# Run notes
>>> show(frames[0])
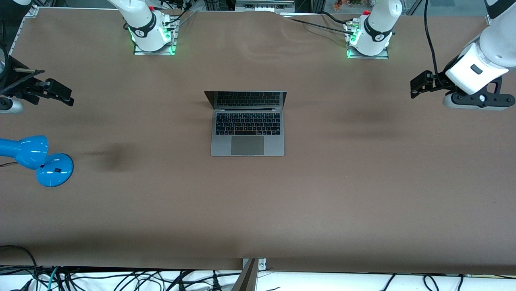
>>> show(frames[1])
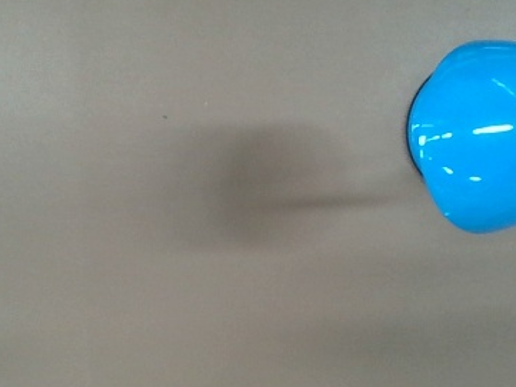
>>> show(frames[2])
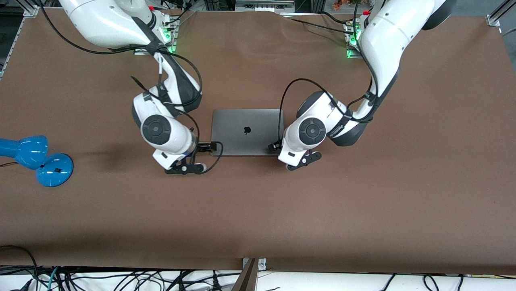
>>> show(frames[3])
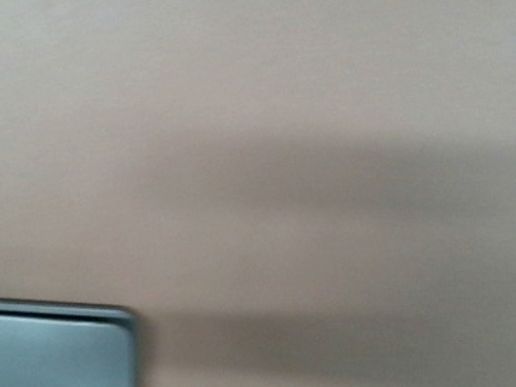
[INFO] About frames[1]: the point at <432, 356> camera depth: 0.604m
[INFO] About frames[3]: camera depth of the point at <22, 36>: 0.238m
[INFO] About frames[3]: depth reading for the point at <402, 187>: 0.263m
